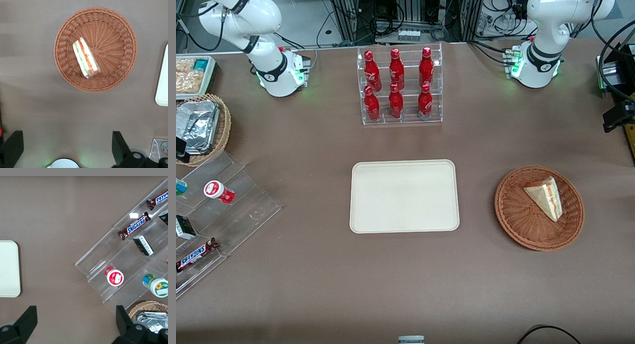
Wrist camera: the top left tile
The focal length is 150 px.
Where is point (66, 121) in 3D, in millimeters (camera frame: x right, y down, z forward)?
(-77, 165, 671)

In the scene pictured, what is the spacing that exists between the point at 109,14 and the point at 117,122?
17.17 inches

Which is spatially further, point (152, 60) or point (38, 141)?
point (38, 141)

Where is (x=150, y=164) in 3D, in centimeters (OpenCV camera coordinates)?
(4.5, 5.4, 10.2)

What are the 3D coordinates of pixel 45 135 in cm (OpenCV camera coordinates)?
(-17.8, 24.1, 69.3)

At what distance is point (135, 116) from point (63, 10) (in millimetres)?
517

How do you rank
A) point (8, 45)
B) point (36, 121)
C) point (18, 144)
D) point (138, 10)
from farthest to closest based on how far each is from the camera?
point (36, 121), point (8, 45), point (138, 10), point (18, 144)

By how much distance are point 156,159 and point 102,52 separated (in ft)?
1.828

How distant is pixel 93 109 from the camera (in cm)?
65.3

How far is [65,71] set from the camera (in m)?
0.569

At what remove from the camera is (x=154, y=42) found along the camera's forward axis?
0.573 m

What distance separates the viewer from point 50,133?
69.0 centimetres

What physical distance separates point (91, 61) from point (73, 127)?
0.335 metres

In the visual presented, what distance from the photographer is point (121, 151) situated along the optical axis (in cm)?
11.5

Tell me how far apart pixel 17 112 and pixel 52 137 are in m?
0.199

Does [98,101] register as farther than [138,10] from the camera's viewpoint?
Yes

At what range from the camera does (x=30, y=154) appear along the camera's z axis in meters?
0.724

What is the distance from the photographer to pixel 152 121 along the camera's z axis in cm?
66.3

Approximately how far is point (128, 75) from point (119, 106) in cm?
15.8

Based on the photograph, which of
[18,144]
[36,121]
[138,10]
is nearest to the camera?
[18,144]

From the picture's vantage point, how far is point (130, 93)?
24.79 inches

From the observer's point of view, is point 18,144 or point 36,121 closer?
point 18,144

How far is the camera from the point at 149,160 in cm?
10.7
